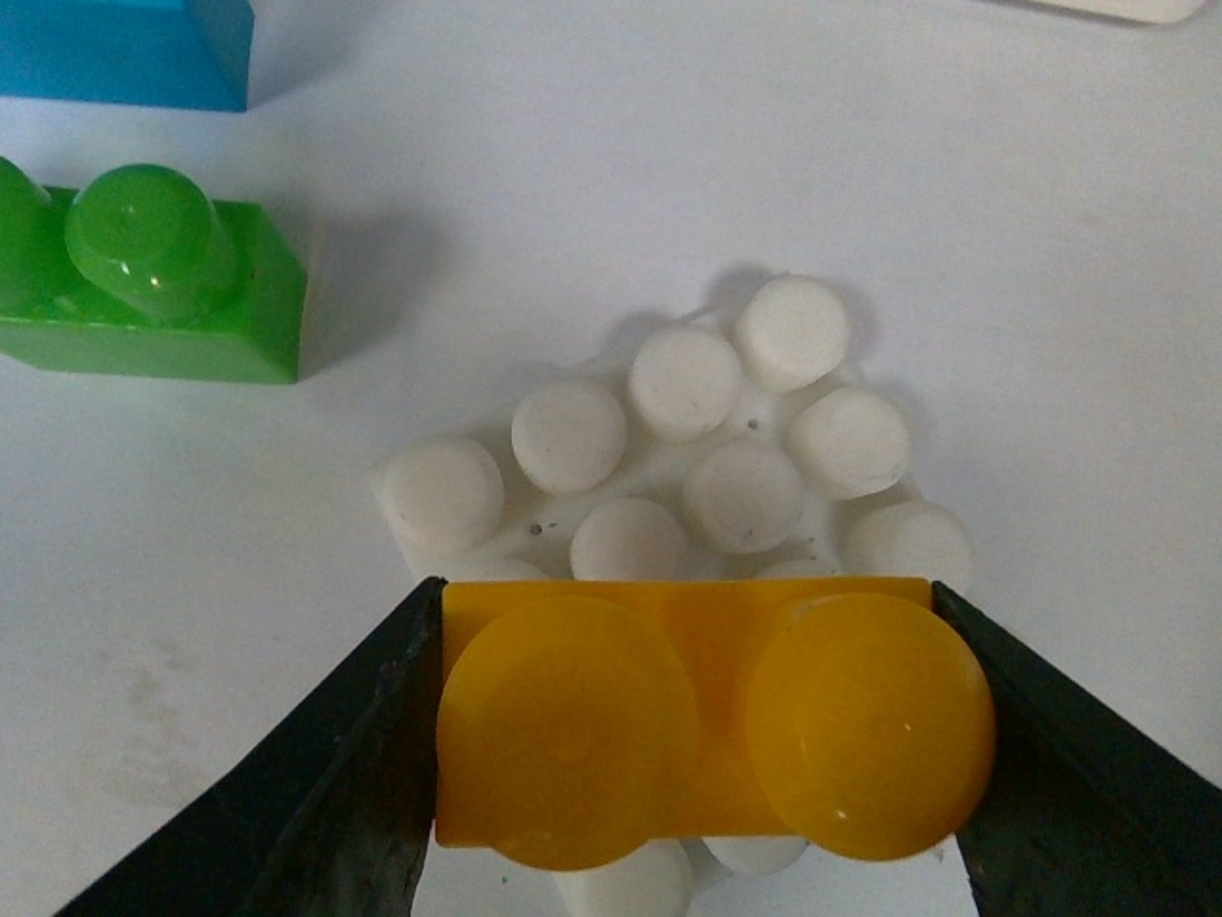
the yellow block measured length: 5.7 centimeters
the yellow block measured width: 2.8 centimeters
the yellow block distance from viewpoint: 7.4 centimeters
